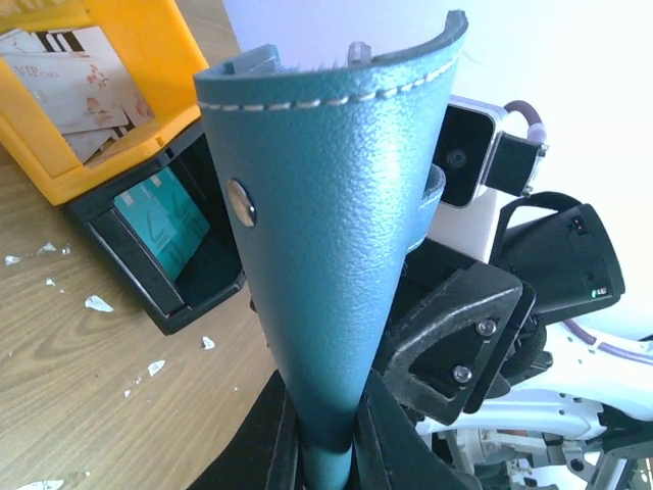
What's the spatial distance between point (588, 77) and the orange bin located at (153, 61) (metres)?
0.554 m.

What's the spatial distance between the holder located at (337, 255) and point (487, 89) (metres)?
0.626 m.

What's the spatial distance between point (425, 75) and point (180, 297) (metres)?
0.291 m.

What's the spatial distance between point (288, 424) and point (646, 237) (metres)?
0.717 m.

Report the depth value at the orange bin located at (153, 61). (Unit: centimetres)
35.3 cm.

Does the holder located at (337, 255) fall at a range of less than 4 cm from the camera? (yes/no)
No.

